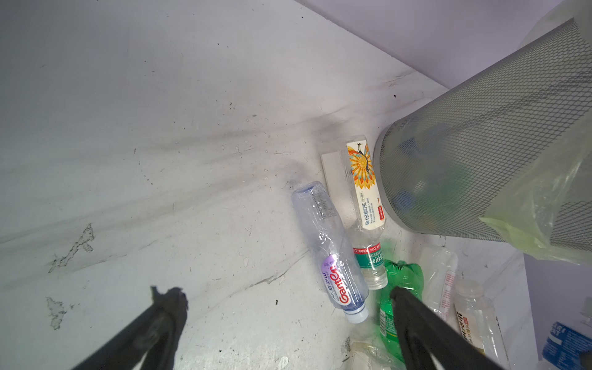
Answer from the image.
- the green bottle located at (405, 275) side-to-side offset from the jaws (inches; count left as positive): -6.7
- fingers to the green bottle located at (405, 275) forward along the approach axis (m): 0.156
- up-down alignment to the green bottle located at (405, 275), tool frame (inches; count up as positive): -6.7
